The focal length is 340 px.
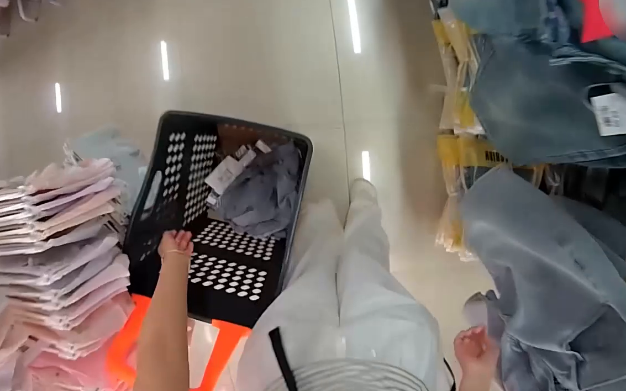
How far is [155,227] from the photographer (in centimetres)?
81.7

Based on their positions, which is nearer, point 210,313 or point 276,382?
point 276,382

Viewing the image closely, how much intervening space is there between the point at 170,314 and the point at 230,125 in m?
0.774

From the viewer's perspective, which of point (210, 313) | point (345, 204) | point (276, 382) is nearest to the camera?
point (276, 382)

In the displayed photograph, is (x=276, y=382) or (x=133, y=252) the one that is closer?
(x=276, y=382)

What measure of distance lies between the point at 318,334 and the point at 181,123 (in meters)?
0.640

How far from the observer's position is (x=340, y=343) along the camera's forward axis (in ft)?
1.654

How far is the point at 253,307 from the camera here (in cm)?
78.3

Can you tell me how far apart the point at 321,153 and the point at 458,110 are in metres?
0.516

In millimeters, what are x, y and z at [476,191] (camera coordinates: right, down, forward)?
(379, -13, 717)

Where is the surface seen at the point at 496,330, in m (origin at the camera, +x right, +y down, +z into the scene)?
(0.363, 0.255, 0.553)

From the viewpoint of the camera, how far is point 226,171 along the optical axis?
111.3cm

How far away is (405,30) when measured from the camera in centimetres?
109.9

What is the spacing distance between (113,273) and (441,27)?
1210mm

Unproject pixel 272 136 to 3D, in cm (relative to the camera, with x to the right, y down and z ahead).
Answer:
(-12.9, -19.0, 107.4)

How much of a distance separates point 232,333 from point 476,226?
58.3 centimetres

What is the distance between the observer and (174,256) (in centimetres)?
55.3

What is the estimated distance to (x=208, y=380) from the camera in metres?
0.541

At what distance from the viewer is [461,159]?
3.524ft

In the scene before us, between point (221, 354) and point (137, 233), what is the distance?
349 mm

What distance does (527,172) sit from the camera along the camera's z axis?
1.038 meters

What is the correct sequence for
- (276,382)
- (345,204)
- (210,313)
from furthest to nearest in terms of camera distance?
(345,204), (210,313), (276,382)
